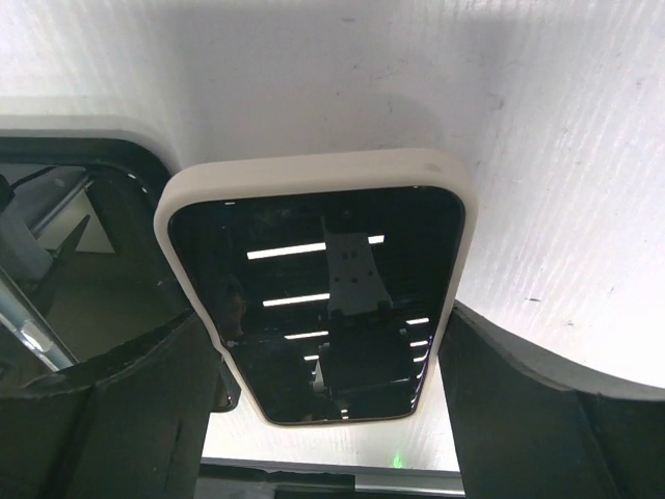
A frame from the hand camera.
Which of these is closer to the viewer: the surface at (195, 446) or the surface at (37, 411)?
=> the surface at (37, 411)
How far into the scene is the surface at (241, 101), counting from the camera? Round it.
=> 11 cm
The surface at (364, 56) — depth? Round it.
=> 10 cm
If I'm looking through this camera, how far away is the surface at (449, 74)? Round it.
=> 10 cm
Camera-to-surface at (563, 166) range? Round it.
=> 12 cm
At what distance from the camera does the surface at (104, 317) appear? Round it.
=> 17 cm
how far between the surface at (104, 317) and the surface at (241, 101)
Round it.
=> 11 cm
